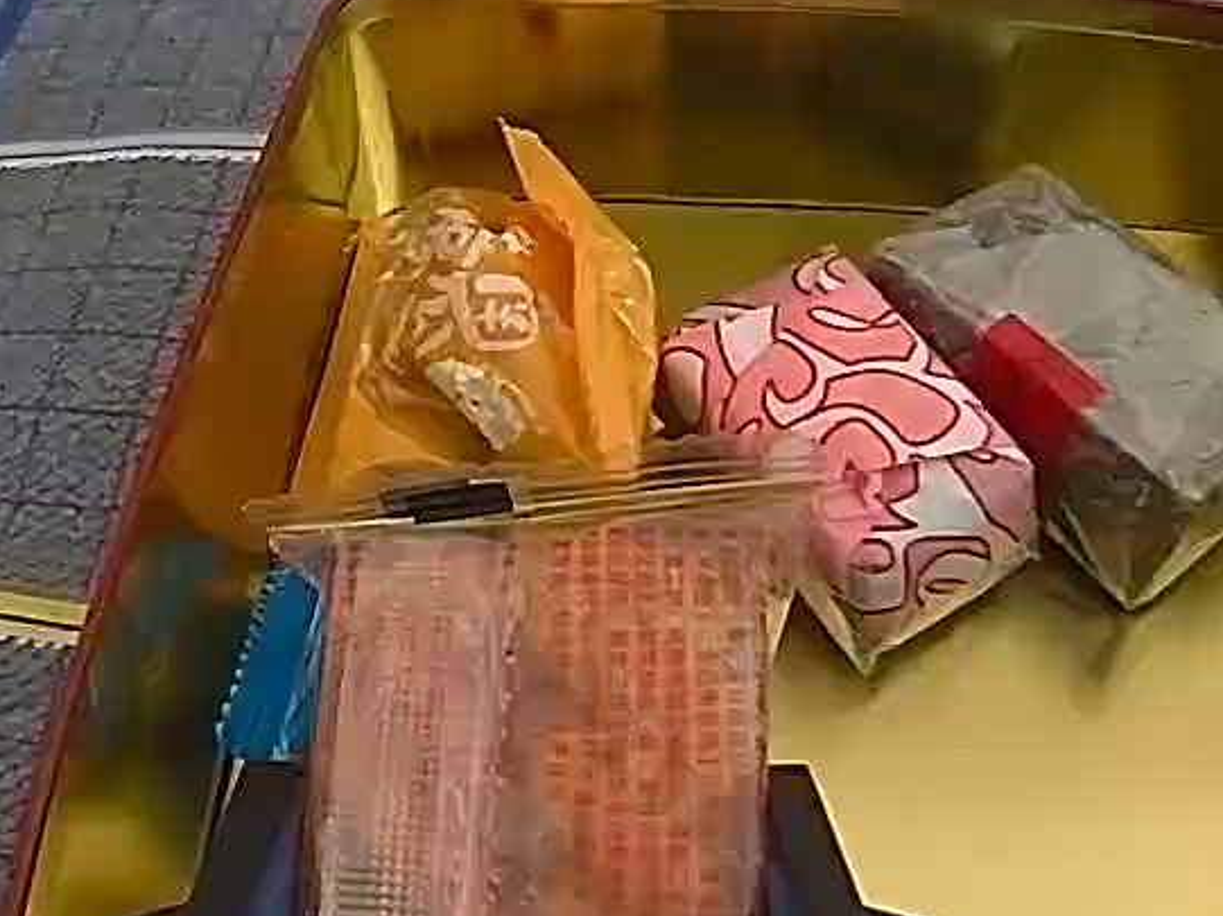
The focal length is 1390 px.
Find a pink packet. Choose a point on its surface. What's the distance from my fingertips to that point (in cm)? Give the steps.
Where the fingertips would meet: at (527, 815), depth ≈ 13.1 cm
Pink packet: at (808, 358), depth ≈ 18.2 cm
Ahead = object depth - fingertip depth = 18.2 - 13.1 = 5.1 cm
Right of the fingertips ≈ 3.7 cm
Down from the fingertips ≈ -4.7 cm
Distance = √(ahead² + right² + down²) = √(5.1² + 3.7² + (-4.7)²) = 7.9 cm
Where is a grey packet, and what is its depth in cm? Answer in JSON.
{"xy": [1147, 399], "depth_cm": 17.3}
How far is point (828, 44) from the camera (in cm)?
21.0
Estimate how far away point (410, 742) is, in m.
0.114
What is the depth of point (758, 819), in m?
0.109
